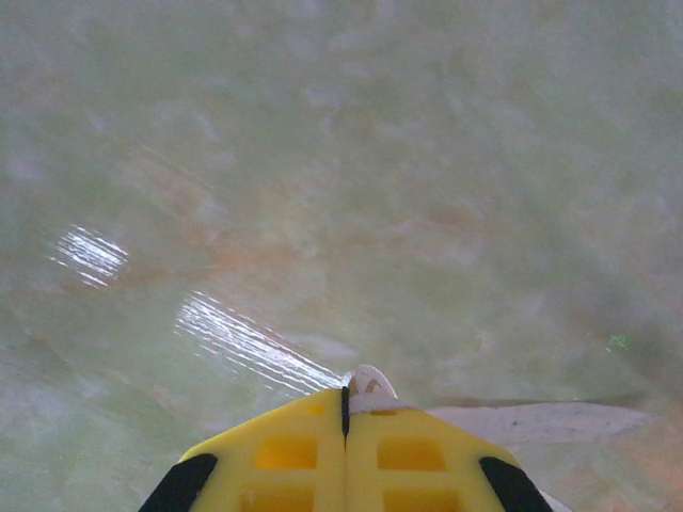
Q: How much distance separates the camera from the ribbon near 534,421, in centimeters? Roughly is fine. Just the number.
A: 19
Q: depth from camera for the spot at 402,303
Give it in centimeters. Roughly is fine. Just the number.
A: 15
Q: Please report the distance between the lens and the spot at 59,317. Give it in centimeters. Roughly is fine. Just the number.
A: 14
